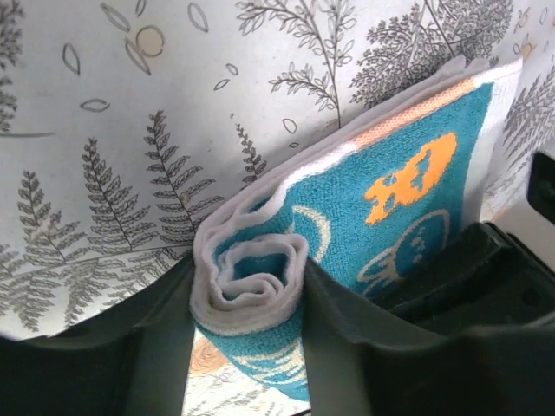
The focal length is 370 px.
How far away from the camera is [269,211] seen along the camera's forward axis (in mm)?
135

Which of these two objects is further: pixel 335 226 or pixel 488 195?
pixel 488 195

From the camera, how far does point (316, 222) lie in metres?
0.156

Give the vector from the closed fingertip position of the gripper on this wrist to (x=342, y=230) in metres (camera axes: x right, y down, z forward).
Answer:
(0.041, -0.011, 0.021)

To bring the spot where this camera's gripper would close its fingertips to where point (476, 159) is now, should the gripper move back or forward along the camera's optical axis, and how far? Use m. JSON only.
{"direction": "forward", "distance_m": 0.057}

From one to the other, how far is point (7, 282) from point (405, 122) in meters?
0.152

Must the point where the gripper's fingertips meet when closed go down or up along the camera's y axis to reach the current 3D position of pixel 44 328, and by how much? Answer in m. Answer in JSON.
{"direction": "down", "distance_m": 0.021}

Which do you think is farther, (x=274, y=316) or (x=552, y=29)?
(x=552, y=29)

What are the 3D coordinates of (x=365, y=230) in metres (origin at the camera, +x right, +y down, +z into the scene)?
(0.041, 0.011, 0.180)

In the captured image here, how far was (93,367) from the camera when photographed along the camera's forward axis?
0.148 feet

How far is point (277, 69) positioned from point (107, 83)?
2.07 inches

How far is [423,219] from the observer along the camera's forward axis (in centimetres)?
20.7

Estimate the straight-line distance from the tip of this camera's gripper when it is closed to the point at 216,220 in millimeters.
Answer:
24

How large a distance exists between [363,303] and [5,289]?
10.4 cm

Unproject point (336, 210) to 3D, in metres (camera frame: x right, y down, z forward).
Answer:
(0.024, 0.001, 0.159)

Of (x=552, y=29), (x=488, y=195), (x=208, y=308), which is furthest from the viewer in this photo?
(x=488, y=195)

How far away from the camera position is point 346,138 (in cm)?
14.8

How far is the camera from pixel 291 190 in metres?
0.139

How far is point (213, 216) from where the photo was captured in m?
0.135

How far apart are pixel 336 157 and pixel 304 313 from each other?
0.209ft

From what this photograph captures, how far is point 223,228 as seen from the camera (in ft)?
0.431

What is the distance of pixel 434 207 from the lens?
0.207 meters

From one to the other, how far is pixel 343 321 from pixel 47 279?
9.3cm

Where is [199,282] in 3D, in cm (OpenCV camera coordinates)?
(-2.6, 2.5, 12.1)

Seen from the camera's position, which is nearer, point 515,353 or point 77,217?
point 515,353

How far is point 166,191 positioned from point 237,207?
26 mm

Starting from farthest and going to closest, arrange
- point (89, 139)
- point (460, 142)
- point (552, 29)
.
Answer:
point (552, 29), point (460, 142), point (89, 139)
